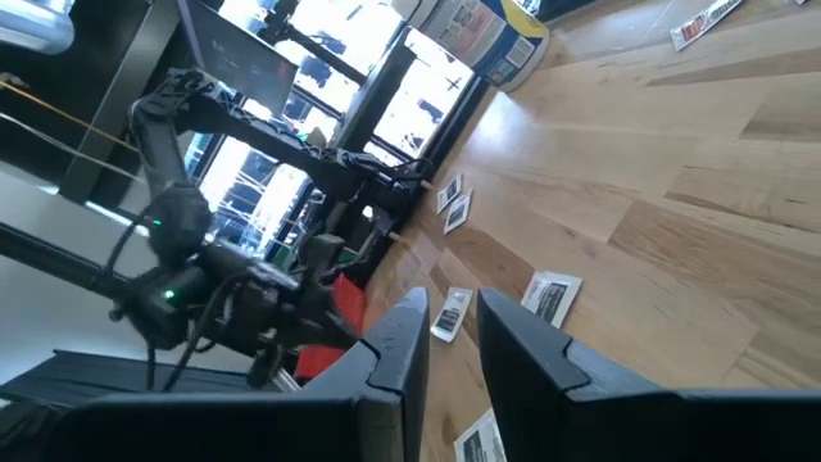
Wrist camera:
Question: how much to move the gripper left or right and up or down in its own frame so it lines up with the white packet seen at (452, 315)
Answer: 2.4 cm right; 17.6 cm down

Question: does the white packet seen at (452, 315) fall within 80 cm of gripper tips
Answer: yes

